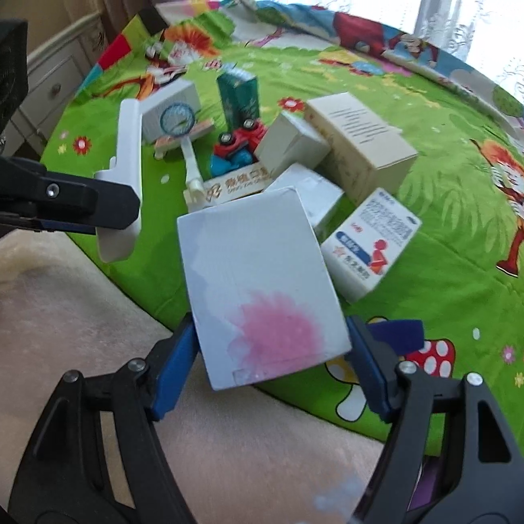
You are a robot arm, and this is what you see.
less depth (the pink blotch at pixel (x=277, y=342) vs the medicine box at pixel (x=369, y=157)) = the pink blotch
depth reading for the white box at pixel (x=268, y=317) = 4 inches
